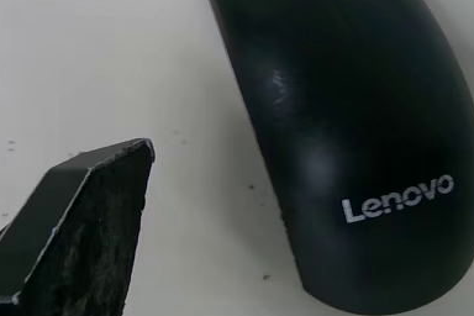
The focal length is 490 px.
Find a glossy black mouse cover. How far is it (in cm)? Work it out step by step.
Position in the image: (353, 87)
Edges: (260, 145), (463, 79)
Span in pixels = √((463 − 260)² + (145 − 79)²) = 213 px
Actual span ≈ 5.3 cm
Depth = focal length × actual span / span in pixels = 490 × 5.3 / 213 = 12.2 cm
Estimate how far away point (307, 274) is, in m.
0.11
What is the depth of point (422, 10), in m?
0.13
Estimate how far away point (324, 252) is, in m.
0.11
